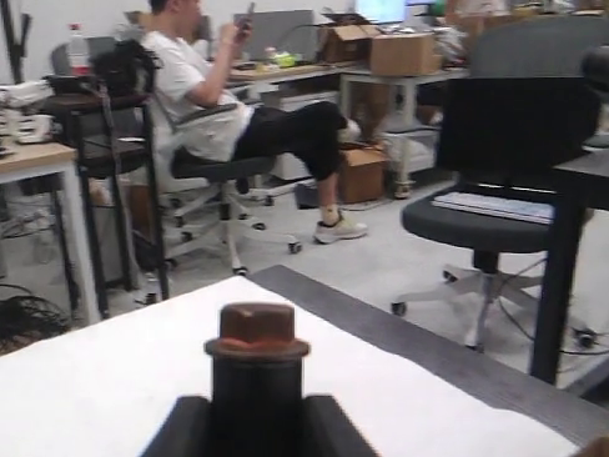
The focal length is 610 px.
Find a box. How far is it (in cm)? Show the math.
Location: (399, 55)
Edges: (371, 54), (436, 54)
Apparent size = 436 - 371 = 65 px
True size ≈ 34.3 cm
Distance from the camera = focal length * true size / apparent size = 610 * 34.3 / 65 = 321.9 cm
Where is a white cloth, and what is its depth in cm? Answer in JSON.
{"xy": [211, 140], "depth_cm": 249.6}
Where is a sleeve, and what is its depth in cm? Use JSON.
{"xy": [177, 75], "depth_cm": 230.1}
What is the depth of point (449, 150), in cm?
218.8
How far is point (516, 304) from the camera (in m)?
2.14
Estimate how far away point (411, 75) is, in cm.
326.7
